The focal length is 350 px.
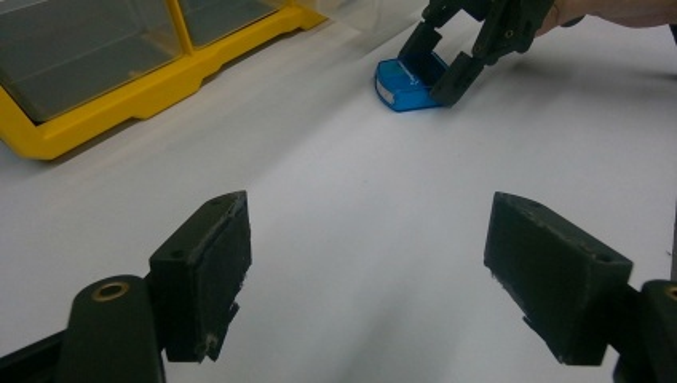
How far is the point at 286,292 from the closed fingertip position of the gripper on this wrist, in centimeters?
9.2

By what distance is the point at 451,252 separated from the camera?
201 millimetres

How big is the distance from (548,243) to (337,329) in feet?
0.40

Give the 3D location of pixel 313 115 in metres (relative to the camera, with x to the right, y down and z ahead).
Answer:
(-0.020, -0.061, 0.276)

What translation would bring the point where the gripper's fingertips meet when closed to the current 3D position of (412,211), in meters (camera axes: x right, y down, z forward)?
(0.037, 0.005, 0.105)

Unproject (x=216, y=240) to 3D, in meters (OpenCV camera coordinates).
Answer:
(-0.027, 0.011, 0.075)

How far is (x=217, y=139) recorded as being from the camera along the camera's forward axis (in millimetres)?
258

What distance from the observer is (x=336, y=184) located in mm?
232

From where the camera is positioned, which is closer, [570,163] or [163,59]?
[570,163]

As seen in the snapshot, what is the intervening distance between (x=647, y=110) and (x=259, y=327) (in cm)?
34.9

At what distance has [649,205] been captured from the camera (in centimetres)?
22.6

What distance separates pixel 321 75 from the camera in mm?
312

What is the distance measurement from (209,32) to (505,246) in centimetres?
29.7

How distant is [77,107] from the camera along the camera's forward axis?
9.41 inches

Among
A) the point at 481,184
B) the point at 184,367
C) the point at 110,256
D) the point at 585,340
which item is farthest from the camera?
the point at 481,184

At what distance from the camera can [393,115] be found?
278 mm

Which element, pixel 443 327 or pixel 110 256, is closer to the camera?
pixel 443 327

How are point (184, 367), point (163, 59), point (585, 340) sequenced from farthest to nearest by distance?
point (163, 59)
point (184, 367)
point (585, 340)

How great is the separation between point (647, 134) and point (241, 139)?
315 mm

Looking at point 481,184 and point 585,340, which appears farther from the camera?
point 481,184

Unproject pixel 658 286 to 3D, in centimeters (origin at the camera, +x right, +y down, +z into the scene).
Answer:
(6.0, 1.8, 6.4)

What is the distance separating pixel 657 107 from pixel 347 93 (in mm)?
263

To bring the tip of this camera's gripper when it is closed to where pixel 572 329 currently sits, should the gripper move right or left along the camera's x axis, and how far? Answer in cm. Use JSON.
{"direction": "right", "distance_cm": 3.8}

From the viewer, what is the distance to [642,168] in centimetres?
24.7

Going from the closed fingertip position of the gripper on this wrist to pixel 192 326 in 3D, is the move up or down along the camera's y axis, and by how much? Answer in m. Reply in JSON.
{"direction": "down", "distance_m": 0.019}

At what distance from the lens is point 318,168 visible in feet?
0.79
